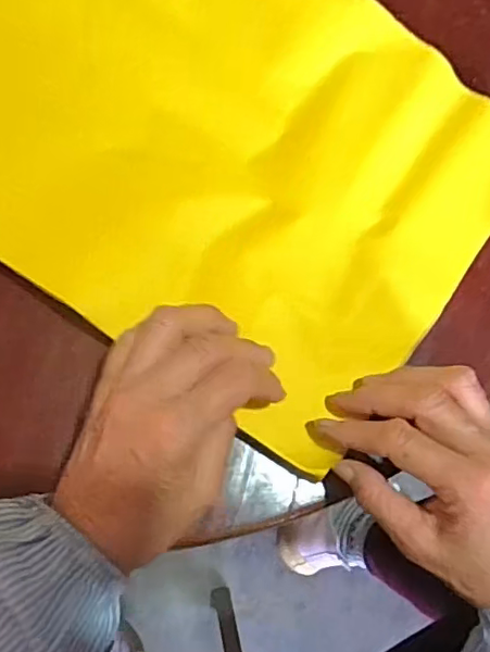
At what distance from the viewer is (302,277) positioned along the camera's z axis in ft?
1.277

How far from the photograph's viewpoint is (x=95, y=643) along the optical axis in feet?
0.953

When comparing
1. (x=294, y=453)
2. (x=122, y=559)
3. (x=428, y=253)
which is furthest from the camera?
(x=428, y=253)

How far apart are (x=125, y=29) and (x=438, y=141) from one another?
204 mm

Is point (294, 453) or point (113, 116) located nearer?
point (294, 453)

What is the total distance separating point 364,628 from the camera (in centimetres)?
80.5

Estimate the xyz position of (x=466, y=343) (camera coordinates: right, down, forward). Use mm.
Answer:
(147, 14, 420)

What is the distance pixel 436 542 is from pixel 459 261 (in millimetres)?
184

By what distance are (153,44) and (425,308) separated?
230 millimetres

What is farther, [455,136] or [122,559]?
[455,136]

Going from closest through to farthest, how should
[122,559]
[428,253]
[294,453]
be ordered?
1. [122,559]
2. [294,453]
3. [428,253]

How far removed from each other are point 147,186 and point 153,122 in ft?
0.131

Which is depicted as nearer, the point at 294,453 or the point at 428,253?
the point at 294,453

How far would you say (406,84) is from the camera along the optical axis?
42.7 cm

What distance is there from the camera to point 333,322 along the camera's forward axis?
384 mm

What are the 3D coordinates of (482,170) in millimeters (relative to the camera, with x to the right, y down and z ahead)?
(152, -96, 424)

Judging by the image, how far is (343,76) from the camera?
426 mm

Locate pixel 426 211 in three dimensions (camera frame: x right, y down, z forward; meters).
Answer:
(0.114, -0.069, 0.412)

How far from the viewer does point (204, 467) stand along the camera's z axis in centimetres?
31.5

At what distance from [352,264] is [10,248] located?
0.659ft

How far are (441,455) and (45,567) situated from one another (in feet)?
0.646

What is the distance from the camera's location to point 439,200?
1.363 ft

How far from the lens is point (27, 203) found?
39.3 centimetres
